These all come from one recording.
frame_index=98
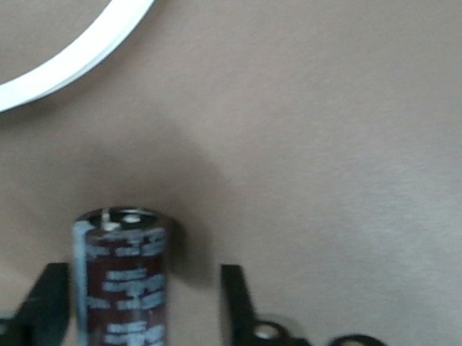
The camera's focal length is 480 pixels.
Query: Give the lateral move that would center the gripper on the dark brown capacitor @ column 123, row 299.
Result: 0.4 cm left
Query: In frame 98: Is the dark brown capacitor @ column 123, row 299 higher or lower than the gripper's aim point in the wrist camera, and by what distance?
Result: 1.3 cm up
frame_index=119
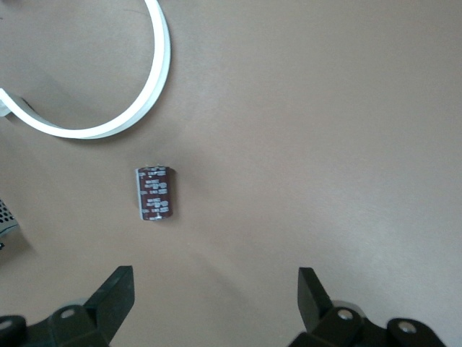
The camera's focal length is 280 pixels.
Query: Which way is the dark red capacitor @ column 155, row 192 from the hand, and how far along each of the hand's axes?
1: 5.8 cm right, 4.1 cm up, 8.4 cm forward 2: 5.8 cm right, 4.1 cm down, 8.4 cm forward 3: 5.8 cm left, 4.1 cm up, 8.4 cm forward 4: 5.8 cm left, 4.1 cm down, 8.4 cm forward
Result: 3
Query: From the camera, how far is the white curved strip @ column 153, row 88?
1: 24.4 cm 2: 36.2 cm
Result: 1
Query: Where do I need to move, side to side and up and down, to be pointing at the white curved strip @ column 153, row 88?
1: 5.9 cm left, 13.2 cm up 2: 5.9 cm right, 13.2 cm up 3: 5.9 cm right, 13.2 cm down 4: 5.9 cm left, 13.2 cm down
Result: 1
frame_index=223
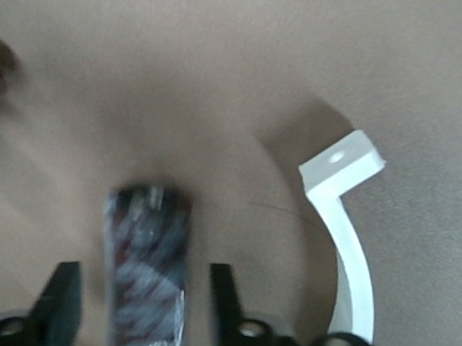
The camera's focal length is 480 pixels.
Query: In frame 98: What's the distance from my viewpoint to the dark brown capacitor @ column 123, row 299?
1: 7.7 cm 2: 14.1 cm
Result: 2
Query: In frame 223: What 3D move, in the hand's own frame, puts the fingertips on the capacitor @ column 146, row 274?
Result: 0.1 cm right, 0.9 cm up, 0.4 cm forward
